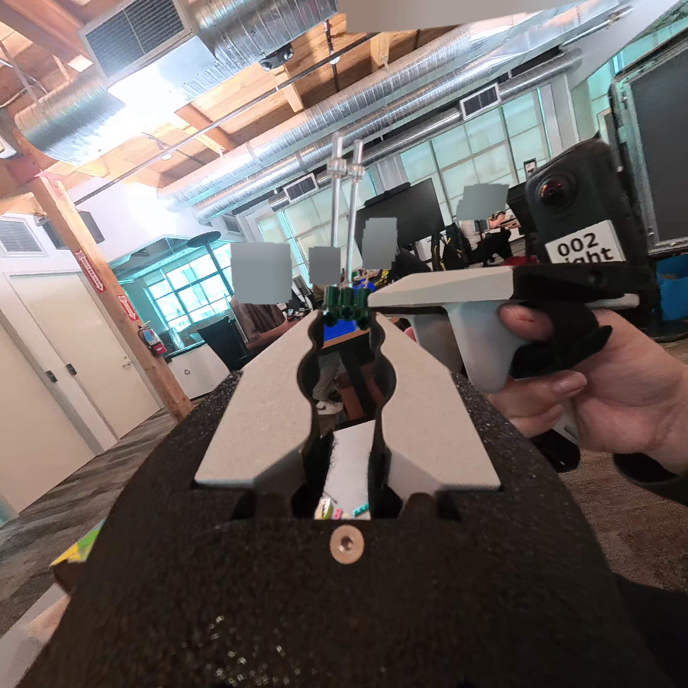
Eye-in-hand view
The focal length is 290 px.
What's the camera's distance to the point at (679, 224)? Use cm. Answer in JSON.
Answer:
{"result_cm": 50.9}
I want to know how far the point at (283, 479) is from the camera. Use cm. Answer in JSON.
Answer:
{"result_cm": 6.8}
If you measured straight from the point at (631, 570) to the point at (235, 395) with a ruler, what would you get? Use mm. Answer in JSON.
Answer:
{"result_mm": 1201}
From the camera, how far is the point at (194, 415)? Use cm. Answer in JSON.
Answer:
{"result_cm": 7.9}
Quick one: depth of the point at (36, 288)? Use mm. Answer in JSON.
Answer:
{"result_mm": 3640}
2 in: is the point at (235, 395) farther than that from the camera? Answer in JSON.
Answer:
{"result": true}
